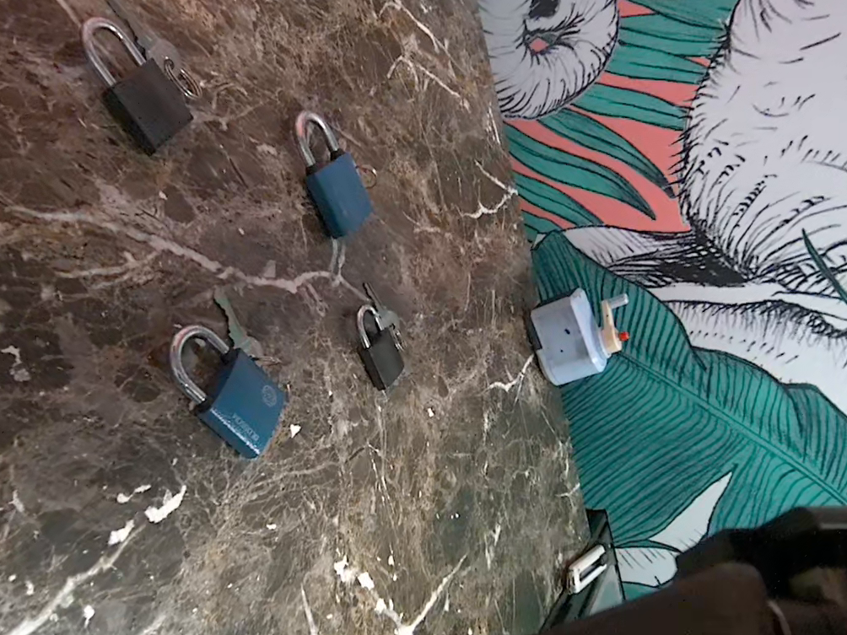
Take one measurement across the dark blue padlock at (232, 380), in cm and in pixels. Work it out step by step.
True size ≈ 3.7 cm
Edge pixels: (197, 415), (253, 360)
Size in the image = √((253 - 197)² + (415 - 360)²) = 78 px
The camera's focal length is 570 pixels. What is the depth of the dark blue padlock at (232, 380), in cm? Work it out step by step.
Depth = focal length × true size / size in the image = 570 × 3.7 / 78 = 27.0 cm
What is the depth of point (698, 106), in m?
0.637
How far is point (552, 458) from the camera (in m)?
0.646
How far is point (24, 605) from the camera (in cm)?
19.3
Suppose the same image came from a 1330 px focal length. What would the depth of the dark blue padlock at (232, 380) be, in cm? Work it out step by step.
Depth = focal length × true size / size in the image = 1330 × 3.7 / 78 = 63.1 cm
